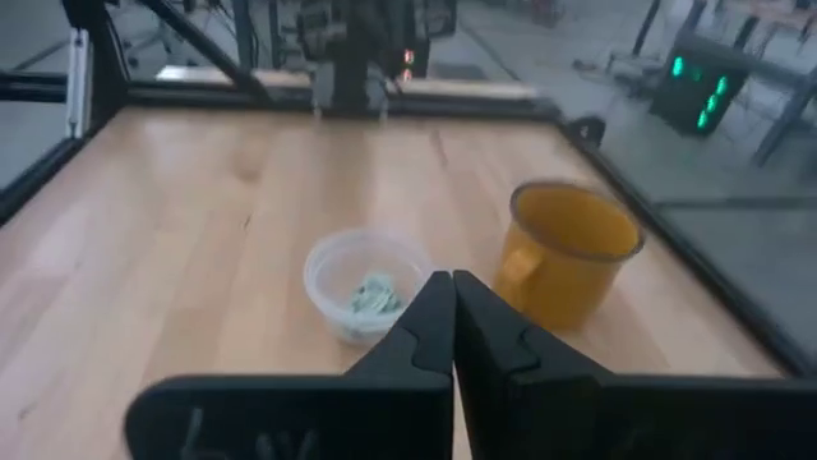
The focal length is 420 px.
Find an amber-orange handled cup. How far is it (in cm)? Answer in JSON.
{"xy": [575, 235], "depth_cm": 40.5}
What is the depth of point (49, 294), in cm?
34.3
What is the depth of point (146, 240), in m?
0.406
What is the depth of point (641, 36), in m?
4.071
